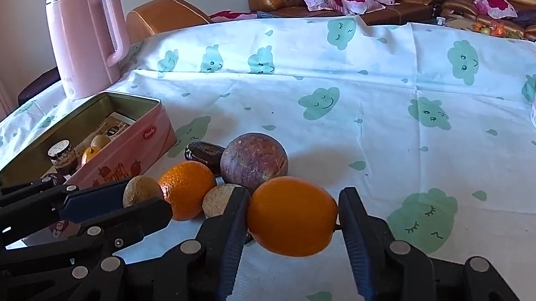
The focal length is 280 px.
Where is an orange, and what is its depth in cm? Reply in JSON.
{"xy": [290, 214], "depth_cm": 10.3}
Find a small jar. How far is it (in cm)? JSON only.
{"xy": [63, 157], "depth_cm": 23.0}
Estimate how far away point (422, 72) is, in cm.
31.9
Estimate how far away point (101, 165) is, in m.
0.19
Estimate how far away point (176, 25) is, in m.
1.11
